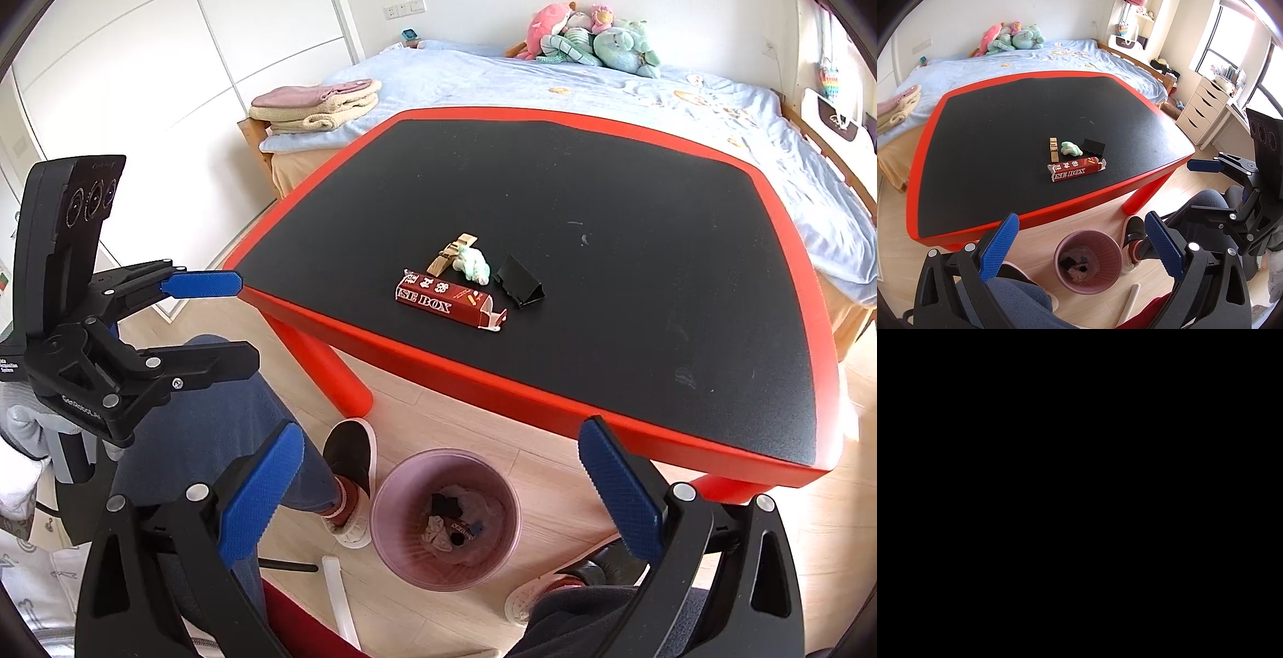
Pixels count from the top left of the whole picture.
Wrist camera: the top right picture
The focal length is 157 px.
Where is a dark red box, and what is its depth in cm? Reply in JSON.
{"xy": [1077, 169], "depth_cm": 24.0}
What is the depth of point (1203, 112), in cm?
109.5
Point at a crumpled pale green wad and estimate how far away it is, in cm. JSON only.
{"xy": [1071, 148], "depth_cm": 25.9}
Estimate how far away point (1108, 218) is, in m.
0.71
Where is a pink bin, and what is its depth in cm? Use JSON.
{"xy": [1088, 260], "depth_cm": 56.0}
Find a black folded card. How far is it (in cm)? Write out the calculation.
Pixel: (1093, 146)
Edge pixels: (1083, 142), (1103, 151)
Size in pixels = √((1103 − 1083)² + (151 − 142)²) = 22 px
Physical size ≈ 4.0 cm
Depth = focal length × physical size / size in pixels = 157 × 4.0 / 22 = 28.5 cm
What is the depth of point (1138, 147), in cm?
32.2
